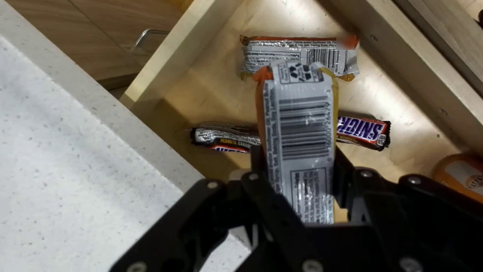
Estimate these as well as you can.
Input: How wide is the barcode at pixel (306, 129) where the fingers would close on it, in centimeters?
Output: 2.5 cm.
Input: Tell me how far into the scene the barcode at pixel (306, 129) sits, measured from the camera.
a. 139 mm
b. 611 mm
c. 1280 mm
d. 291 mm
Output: a
